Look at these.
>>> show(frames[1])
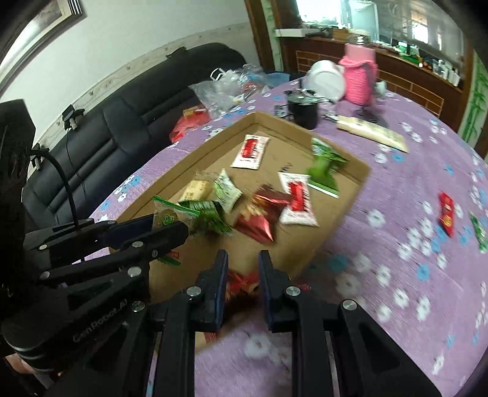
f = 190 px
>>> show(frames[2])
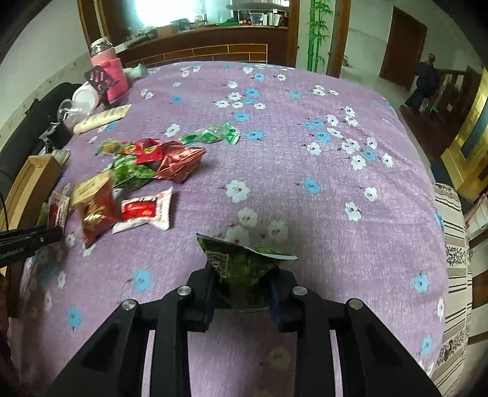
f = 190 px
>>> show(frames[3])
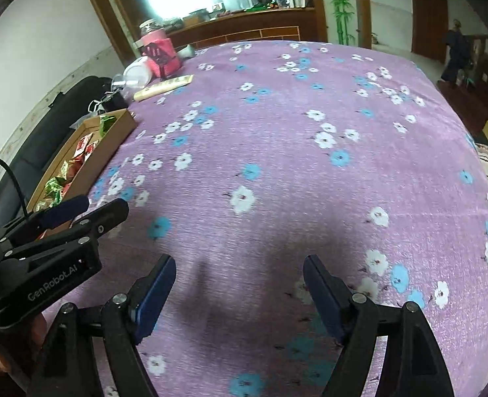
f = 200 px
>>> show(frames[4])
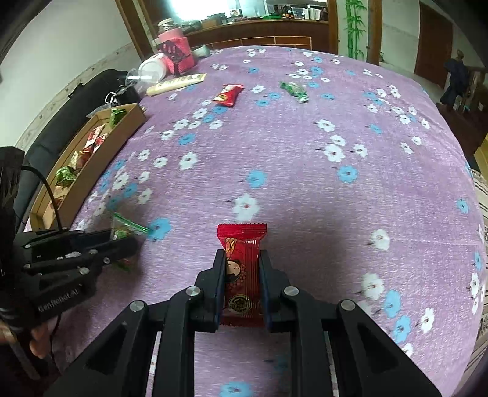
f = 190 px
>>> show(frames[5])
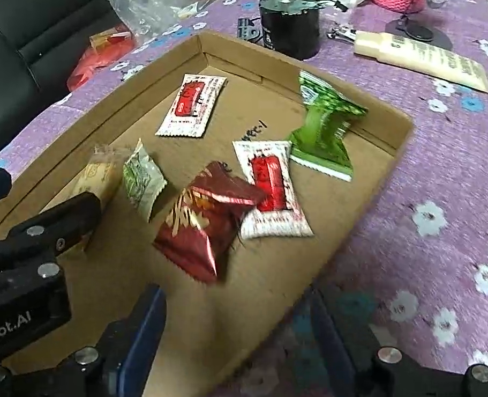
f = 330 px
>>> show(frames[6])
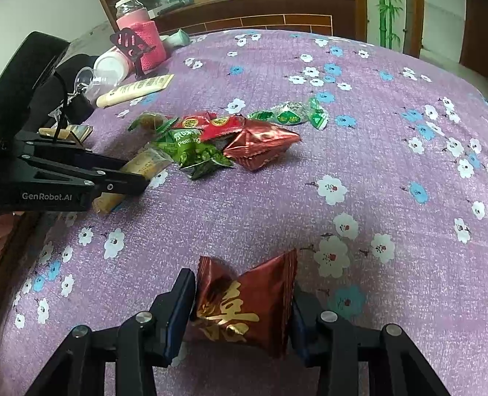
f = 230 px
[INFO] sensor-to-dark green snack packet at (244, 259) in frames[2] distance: 8.9 cm
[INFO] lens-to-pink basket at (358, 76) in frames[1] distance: 26.5 cm
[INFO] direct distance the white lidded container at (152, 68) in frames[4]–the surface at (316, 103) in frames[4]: 44.8 cm
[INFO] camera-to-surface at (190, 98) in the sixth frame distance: 26.4 cm
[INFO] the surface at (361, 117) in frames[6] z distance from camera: 19.4 cm
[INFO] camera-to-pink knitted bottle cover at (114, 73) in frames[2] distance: 29.1 cm
